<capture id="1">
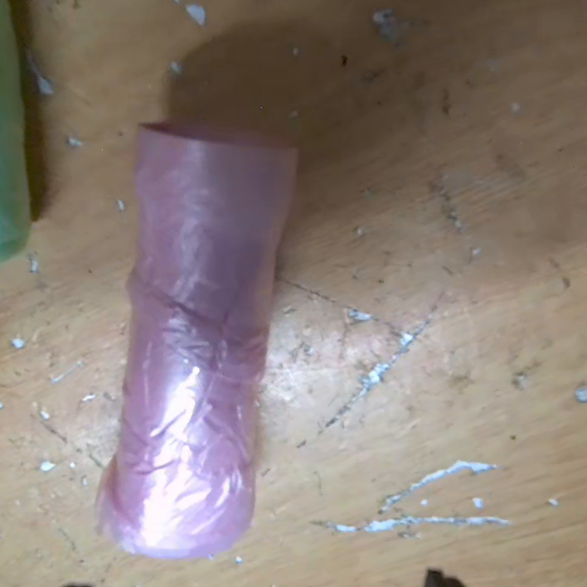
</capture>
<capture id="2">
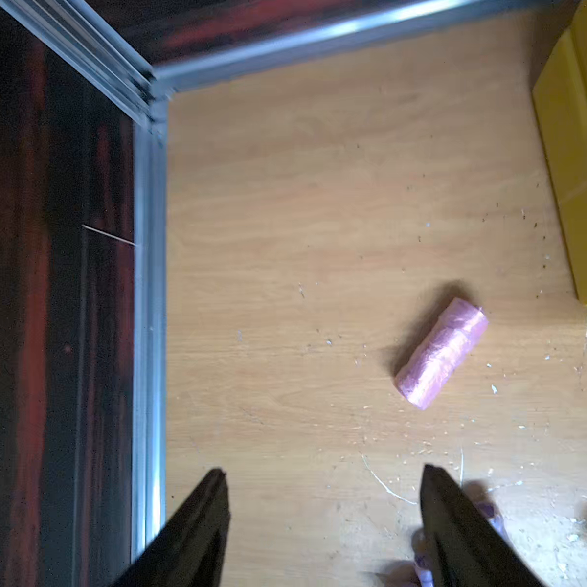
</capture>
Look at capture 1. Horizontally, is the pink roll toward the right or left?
Left
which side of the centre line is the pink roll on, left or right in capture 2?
Right
